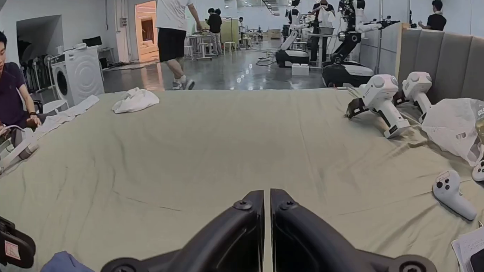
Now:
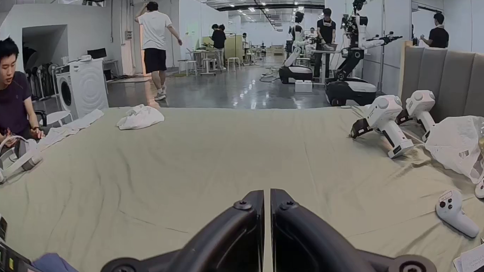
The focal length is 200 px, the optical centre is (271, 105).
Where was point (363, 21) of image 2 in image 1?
[361, 5]
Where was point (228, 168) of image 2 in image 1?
[222, 147]
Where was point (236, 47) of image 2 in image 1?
[232, 32]
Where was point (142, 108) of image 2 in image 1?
[137, 91]
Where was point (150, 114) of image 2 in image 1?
[145, 97]
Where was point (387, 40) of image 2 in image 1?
[384, 24]
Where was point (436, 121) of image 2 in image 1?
[433, 102]
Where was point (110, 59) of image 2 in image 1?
[106, 47]
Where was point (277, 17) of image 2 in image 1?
[274, 1]
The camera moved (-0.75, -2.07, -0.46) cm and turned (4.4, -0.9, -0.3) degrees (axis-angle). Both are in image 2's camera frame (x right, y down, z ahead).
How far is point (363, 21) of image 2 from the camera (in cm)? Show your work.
Same point in image 1: (361, 5)
Lens distortion: too large to triangulate
Depth by eye ≈ 218.2 cm
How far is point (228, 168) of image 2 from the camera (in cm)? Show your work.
Same point in image 1: (222, 147)
Lens distortion: small
Corrected for the turn = (222, 147) rotated by (-4.4, 0.9, 0.3) degrees = (224, 163)
Shift in y = 163 - 168 = -5 px, too small to triangulate
Depth by eye ≈ 52.6 cm
